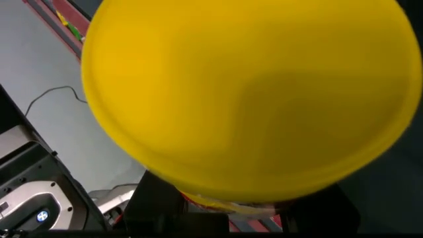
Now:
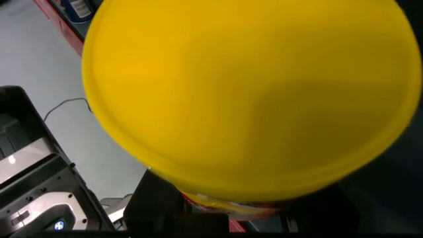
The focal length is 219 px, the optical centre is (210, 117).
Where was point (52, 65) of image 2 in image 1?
[34, 52]
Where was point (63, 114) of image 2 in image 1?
[47, 103]
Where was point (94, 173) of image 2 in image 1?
[82, 163]
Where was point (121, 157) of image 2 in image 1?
[110, 147]
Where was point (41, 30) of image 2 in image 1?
[21, 15]
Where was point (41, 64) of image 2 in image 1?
[22, 50]
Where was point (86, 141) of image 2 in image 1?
[73, 131]
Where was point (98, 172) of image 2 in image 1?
[87, 162]
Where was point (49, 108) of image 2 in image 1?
[33, 97]
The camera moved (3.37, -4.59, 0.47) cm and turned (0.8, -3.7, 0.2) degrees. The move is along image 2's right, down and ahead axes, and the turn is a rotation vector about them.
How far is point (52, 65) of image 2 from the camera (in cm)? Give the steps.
In image 1: (34, 52)
Lens distortion: small
With the camera's turn undone = (34, 52) rotated by (-0.8, 3.7, -0.2) degrees = (57, 59)
Parallax in y = 59 − 65 = -6 px, too small to triangulate
Estimated depth ≈ 160.6 cm
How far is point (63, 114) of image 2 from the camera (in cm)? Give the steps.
In image 1: (47, 103)
Lens distortion: small
With the camera's turn undone = (47, 103) rotated by (-0.8, 3.7, -0.2) degrees = (68, 107)
Parallax in y = 107 − 114 = -7 px, too small to triangulate
Estimated depth ≈ 147.3 cm
